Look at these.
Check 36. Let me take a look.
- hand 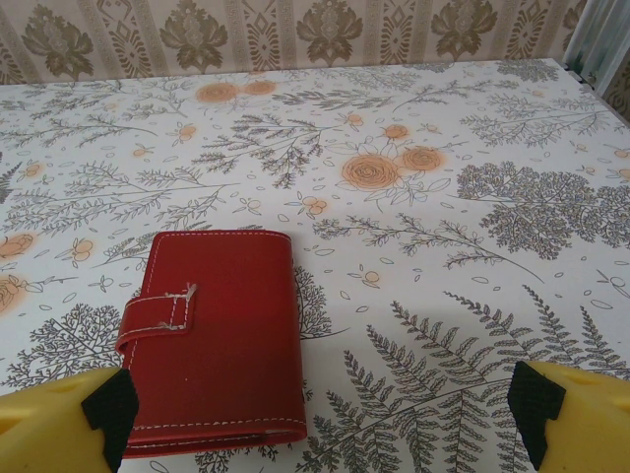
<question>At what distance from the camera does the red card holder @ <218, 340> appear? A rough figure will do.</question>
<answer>Maybe 0.17 meters.</answer>
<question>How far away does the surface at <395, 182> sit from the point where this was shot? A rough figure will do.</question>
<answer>Roughly 0.27 meters.</answer>
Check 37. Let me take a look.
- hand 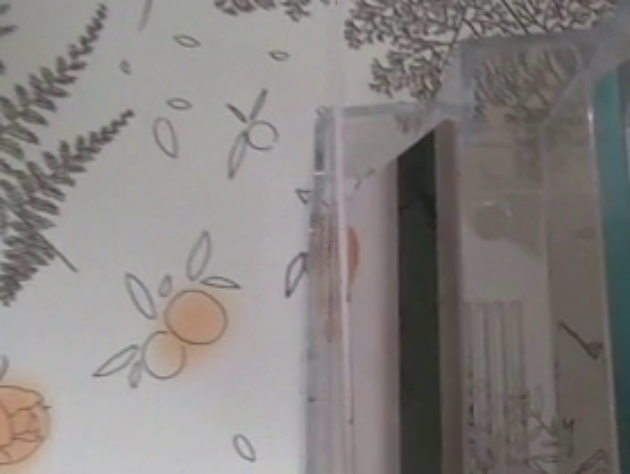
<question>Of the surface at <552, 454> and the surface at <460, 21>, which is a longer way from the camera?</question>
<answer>The more distant is the surface at <460, 21>.</answer>
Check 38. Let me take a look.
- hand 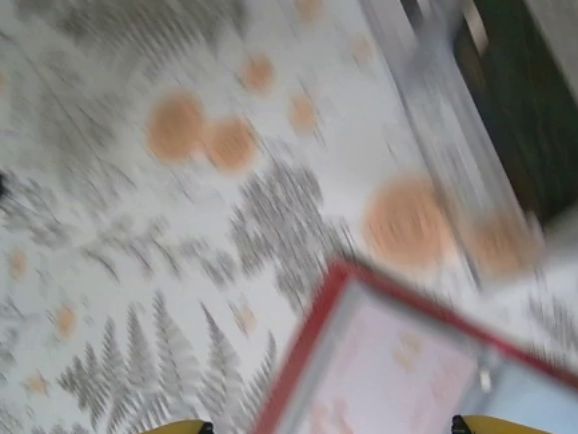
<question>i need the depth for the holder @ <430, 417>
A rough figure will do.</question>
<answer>I'd estimate 0.20 meters.</answer>
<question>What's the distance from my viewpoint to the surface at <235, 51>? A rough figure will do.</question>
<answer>The depth is 0.29 meters.</answer>
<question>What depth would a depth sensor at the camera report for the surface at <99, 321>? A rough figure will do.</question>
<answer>The surface at <99, 321> sits about 0.30 meters away.</answer>
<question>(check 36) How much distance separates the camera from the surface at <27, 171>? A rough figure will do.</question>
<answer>Depth: 0.29 meters.</answer>
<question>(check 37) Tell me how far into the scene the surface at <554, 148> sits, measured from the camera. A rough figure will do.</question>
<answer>Estimated at 0.18 meters.</answer>
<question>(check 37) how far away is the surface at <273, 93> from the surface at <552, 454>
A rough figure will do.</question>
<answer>Best guess: 0.10 meters.</answer>
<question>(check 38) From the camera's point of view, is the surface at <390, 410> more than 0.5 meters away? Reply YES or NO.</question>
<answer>NO</answer>
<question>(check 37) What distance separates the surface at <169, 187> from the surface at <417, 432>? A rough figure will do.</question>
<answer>Roughly 0.08 meters in a straight line.</answer>
